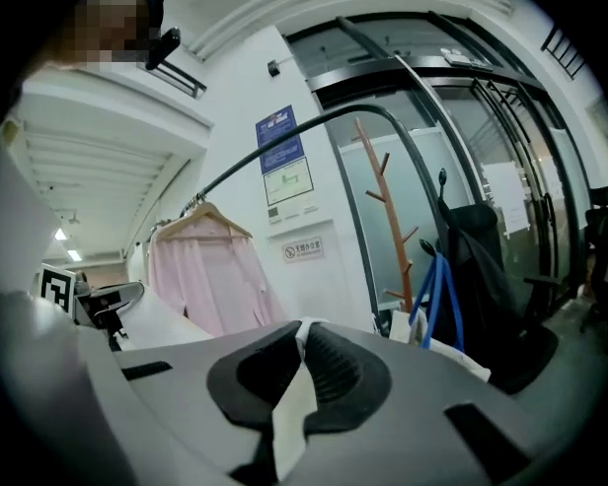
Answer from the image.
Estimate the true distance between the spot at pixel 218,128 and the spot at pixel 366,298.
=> 1.83 m
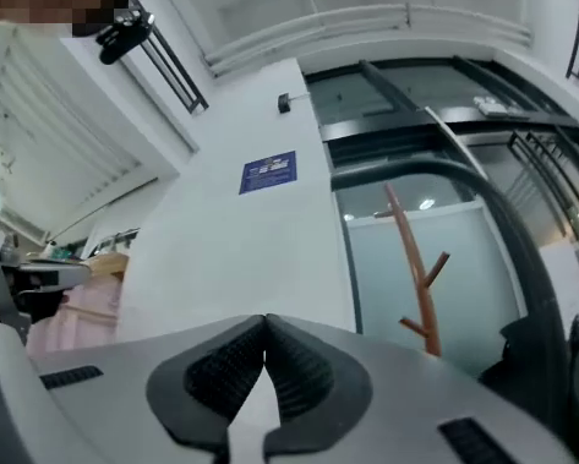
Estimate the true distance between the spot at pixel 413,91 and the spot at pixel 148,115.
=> 2.77 m
